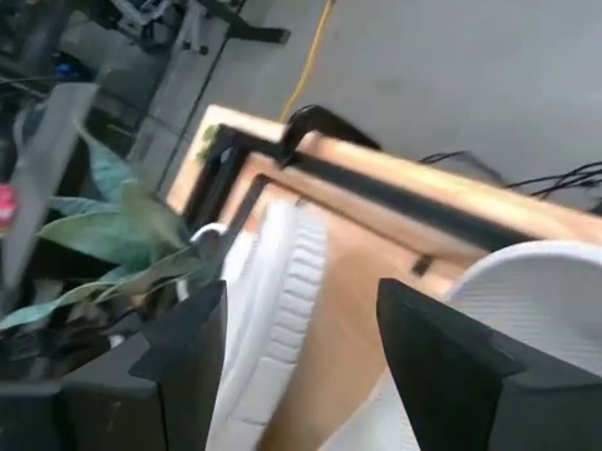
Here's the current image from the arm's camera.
Prompt: How far off is the surface at (x=420, y=253) from whoever took this picture? Reply in plain English.
Response: The estimated depth of the surface at (x=420, y=253) from the camera is 13.6 inches.

Prompt: Give me the direct distance from the surface at (x=501, y=36) to the surface at (x=65, y=227). Reply in plain English.
Response: The 3D distance between the surface at (x=501, y=36) and the surface at (x=65, y=227) comes to 55.8 inches.

Prompt: Distance of the surface at (x=424, y=103) from camera < 120 inches?
Response: yes

Prompt: What is the distance between the camera and the surface at (x=501, y=36)? Reply in plain English.
Response: The range from the camera to the surface at (x=501, y=36) is 51.6 inches.

Prompt: What's the distance from my viewpoint to the surface at (x=65, y=227)? Reply in plain English.
Response: The surface at (x=65, y=227) lies at roughly 12.1 inches from the camera.

Prompt: Tell me how far into the scene the surface at (x=449, y=165) sits, measured from the camera. Reply in plain English.
Response: Relative to the camera, the surface at (x=449, y=165) sits at a depth of 51.0 inches.

